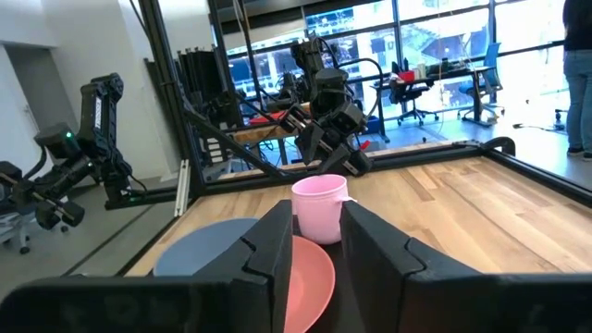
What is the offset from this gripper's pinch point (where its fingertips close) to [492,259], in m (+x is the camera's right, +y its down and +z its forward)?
(0.237, 0.098, 0.262)

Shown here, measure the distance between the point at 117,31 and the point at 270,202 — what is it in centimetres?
394.3

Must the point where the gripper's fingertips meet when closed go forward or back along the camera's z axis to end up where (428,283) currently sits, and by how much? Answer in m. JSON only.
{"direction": "back", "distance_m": 0.054}

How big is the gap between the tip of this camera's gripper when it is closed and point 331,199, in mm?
338

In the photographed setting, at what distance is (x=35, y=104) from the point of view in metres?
3.655

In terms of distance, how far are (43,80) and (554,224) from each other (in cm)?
497.9

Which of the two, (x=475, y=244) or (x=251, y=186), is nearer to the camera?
(x=475, y=244)

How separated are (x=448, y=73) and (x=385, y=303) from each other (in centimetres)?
477.9

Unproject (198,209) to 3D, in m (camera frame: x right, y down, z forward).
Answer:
(-0.232, 0.105, 0.729)

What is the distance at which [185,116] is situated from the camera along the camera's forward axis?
750mm

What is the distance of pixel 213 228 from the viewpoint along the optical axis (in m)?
0.423

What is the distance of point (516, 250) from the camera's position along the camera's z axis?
0.378 meters

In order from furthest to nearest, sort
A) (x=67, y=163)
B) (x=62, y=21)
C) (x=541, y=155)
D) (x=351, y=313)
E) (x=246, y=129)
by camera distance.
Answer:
(x=62, y=21), (x=541, y=155), (x=246, y=129), (x=67, y=163), (x=351, y=313)

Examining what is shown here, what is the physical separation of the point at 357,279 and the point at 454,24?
5081 millimetres

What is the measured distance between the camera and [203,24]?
3.891 m

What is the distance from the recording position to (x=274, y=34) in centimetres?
465.6

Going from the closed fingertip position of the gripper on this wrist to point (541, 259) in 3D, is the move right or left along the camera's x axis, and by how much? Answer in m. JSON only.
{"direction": "right", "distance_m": 0.284}

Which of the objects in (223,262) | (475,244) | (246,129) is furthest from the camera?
(246,129)

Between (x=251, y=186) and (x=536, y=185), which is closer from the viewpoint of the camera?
(x=536, y=185)

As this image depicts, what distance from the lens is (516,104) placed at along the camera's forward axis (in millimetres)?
4229

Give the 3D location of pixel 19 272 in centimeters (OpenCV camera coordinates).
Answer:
(-223.2, 86.5, 242.7)

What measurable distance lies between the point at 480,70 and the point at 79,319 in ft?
16.357

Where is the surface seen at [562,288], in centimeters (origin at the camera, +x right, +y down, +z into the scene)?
(3.2, 1.5, 3.6)

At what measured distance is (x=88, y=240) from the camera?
9.186ft

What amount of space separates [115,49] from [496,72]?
5.016 m

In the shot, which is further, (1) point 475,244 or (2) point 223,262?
(1) point 475,244

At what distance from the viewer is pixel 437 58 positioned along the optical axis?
430.9 cm
